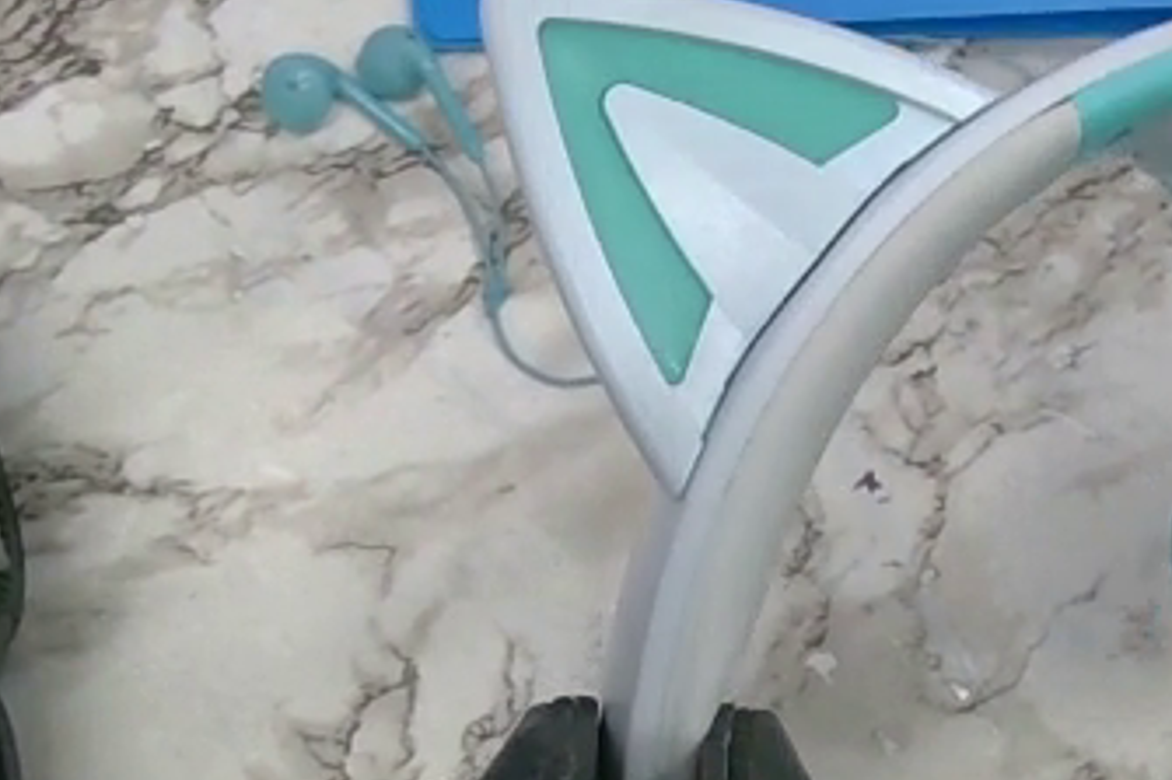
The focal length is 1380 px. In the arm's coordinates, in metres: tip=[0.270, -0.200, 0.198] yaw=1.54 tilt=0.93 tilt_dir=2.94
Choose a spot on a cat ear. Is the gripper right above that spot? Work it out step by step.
Cat ear: at (701, 138)
Going straight down, the gripper lands at: (663, 739)
Offset right in the image ≈ 0.000 m
Offset up in the image ≈ 0.060 m
Image right, in the arm's axes = (cos(yaw), sin(yaw)) = (cos(1.54), sin(1.54)) = (0.031, 1.000)
Image up, in the arm's axes = (-sin(yaw), cos(yaw)) = (-1.000, 0.031)
Move = offset right × image right + offset up × image up = 0.000 × (0.031, 1.000) + 0.060 × (-1.000, 0.031) = (-0.060, 0.002) m
New position = tip + move = (0.270, -0.200) + (-0.060, 0.002) = (0.210, -0.198) m
Distance to move = √((-0.060)² + 0.002²) = 0.060 m
Lined up (within 0.02 m)? 0.060 ≥ 0.02, so no
